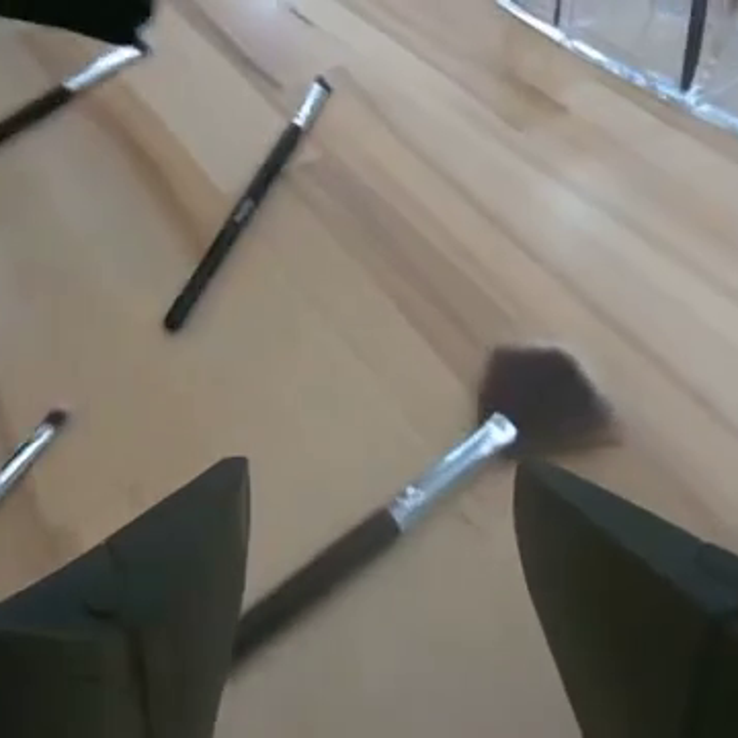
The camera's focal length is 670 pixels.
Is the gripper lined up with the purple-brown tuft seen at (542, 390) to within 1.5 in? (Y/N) N
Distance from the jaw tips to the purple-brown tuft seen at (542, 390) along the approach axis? ~3 in
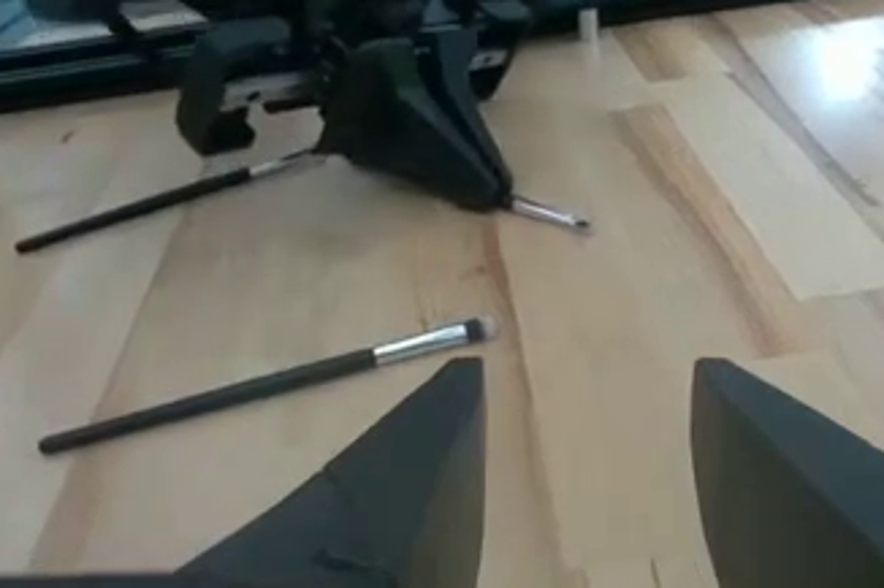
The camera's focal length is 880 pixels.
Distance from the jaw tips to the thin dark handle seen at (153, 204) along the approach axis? ~11 in
